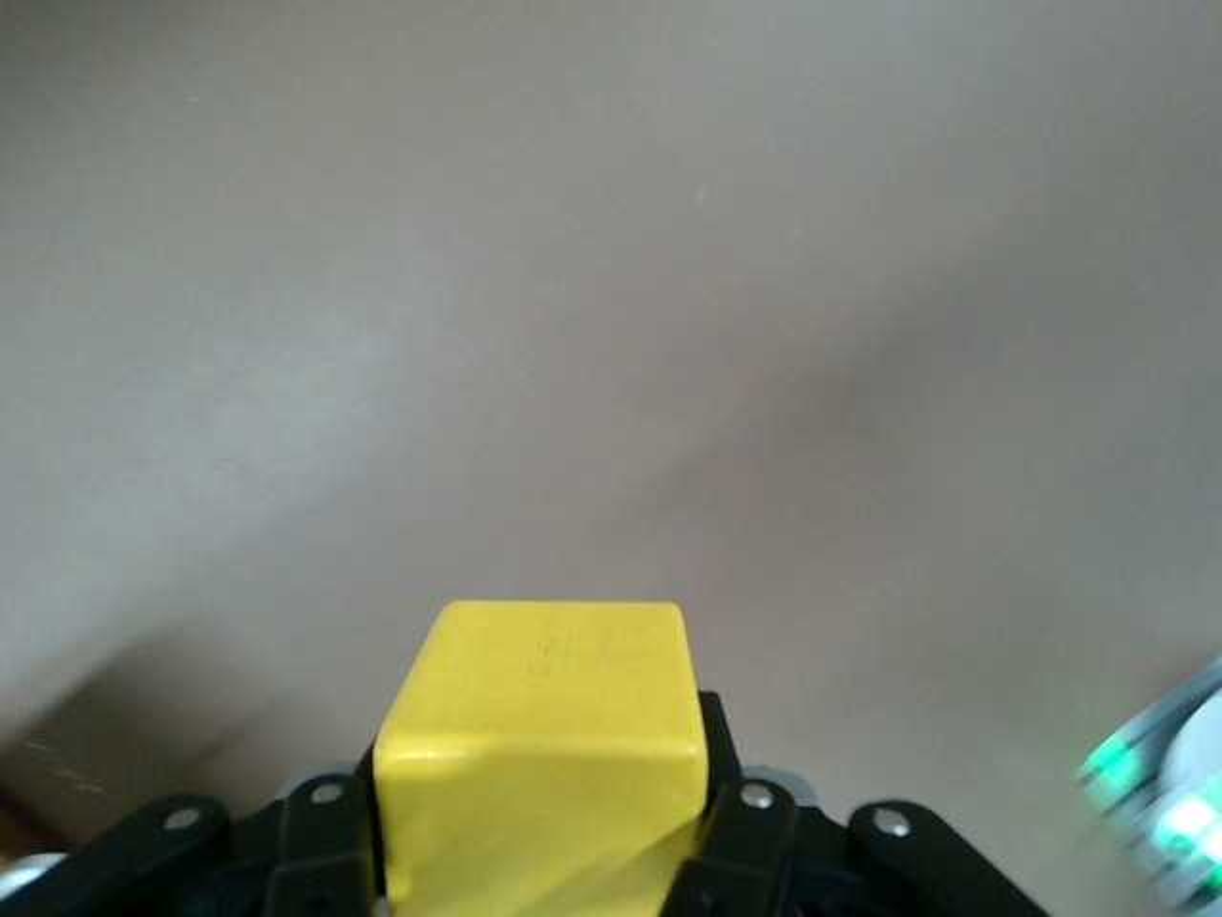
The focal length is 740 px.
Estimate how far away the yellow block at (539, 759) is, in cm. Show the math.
Actual size ≈ 5.1 cm
Edges: (375, 759), (705, 759)
Apparent size = 705 - 375 = 330 px
Distance from the camera = focal length · actual size / apparent size = 740 · 5.1 / 330 = 11.4 cm
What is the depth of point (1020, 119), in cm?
48.9
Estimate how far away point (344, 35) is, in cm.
45.2
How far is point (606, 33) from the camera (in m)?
0.462
